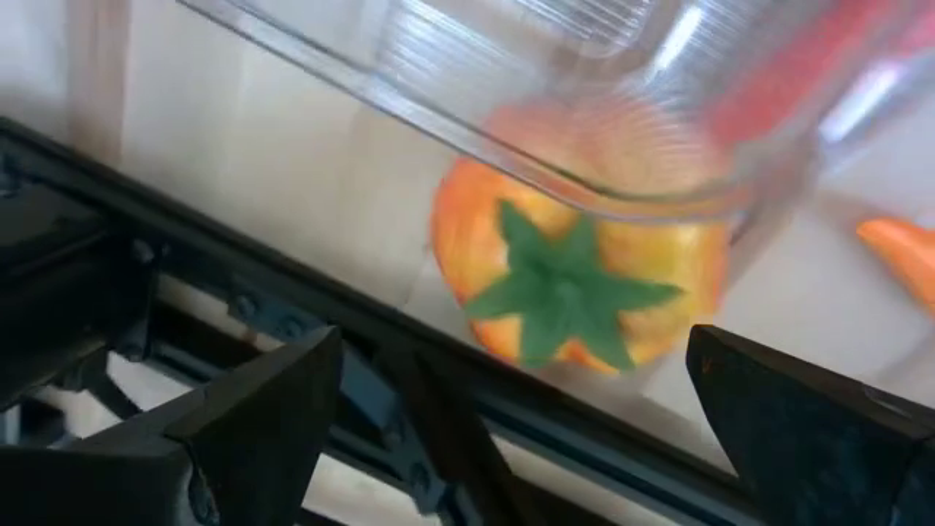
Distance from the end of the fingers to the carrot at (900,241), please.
about 13.6cm
